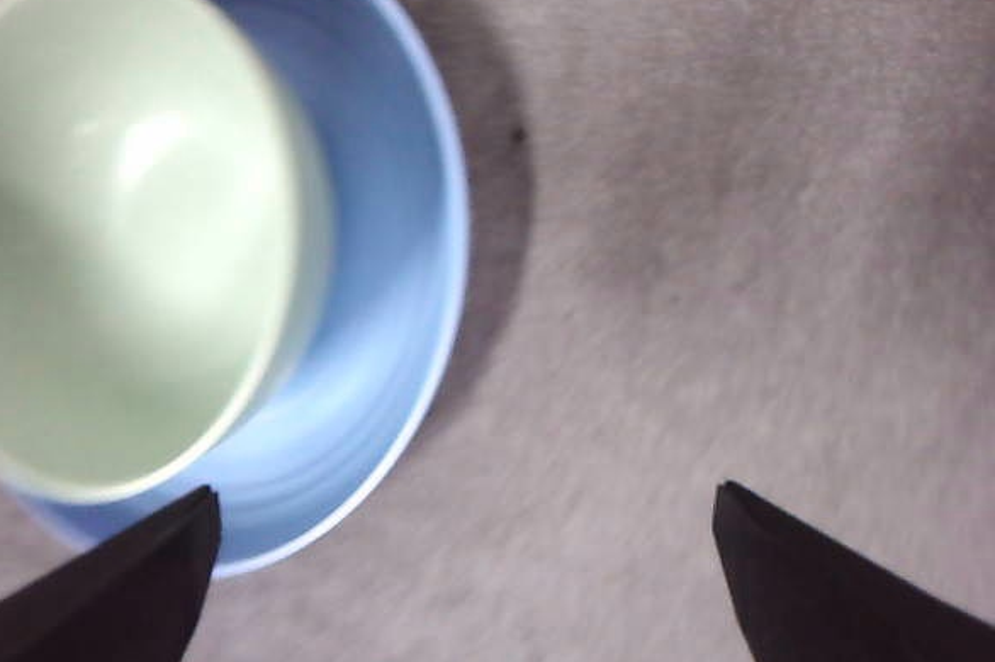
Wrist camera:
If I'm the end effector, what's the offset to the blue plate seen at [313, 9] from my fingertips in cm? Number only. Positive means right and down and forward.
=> [-4.5, -7.7, +13.8]
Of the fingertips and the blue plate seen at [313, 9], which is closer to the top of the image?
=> the blue plate seen at [313, 9]
